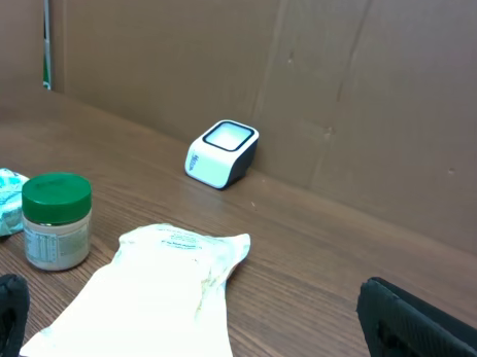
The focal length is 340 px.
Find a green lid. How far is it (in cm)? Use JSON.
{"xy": [56, 193], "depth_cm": 32.6}
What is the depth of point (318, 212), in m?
0.560
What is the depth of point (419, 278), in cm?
43.7
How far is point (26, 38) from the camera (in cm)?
101.7
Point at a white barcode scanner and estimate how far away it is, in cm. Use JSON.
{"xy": [220, 151], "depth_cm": 57.0}
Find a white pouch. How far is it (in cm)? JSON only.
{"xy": [147, 309], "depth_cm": 29.4}
